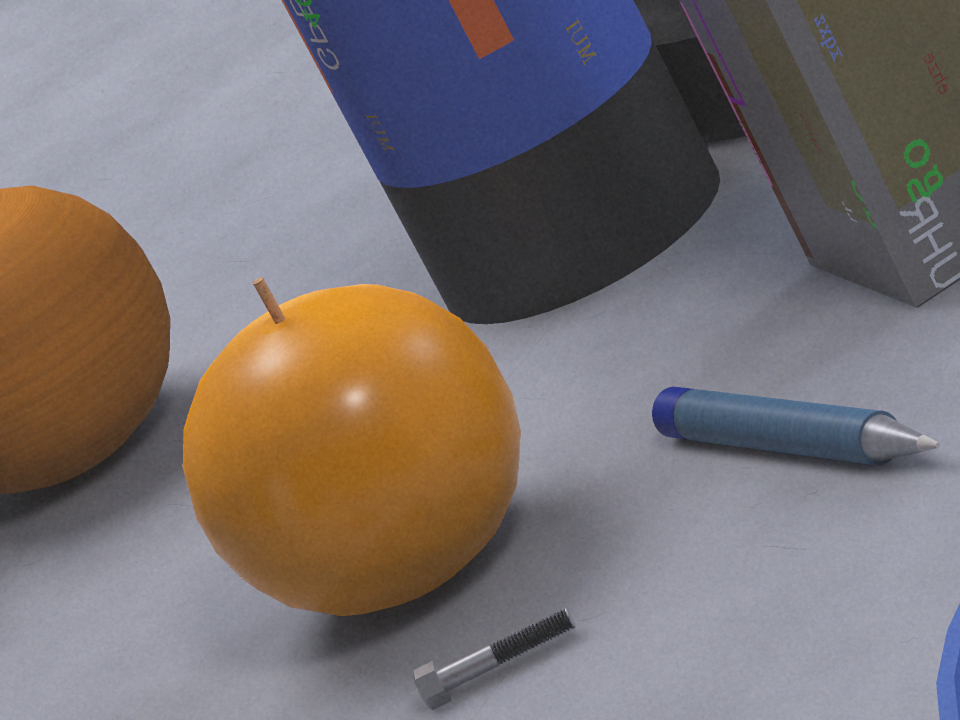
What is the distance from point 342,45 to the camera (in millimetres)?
945

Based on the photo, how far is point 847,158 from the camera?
850 millimetres

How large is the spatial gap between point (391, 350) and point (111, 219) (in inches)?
7.86

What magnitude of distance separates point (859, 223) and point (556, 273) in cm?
11.4

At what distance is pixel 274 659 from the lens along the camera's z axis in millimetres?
862

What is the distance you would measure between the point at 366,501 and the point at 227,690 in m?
0.067

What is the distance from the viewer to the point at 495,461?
0.834 meters

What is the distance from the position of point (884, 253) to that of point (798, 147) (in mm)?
31

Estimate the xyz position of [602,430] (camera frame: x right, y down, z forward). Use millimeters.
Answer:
(27, 16, 886)

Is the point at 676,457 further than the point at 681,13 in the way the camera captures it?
No

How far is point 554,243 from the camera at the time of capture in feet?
3.132

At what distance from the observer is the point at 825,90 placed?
0.845 m

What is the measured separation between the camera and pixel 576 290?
959 mm

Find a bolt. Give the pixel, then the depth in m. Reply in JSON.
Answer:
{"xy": [486, 658], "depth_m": 0.801}

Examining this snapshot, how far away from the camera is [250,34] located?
1295 millimetres

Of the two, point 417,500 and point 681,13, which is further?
point 681,13

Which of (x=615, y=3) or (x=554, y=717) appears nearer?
(x=554, y=717)

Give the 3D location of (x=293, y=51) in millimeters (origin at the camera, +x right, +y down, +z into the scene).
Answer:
(-59, -97, 1256)
